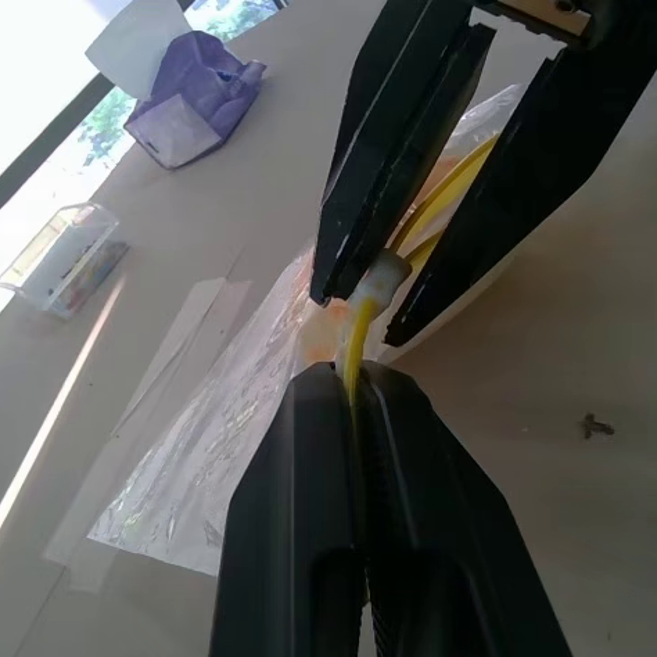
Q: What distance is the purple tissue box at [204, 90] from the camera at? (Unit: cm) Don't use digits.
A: forty-eight centimetres
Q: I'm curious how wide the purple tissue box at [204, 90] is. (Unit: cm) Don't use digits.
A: eight centimetres
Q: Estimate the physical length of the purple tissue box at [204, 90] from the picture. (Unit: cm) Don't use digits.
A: twelve centimetres
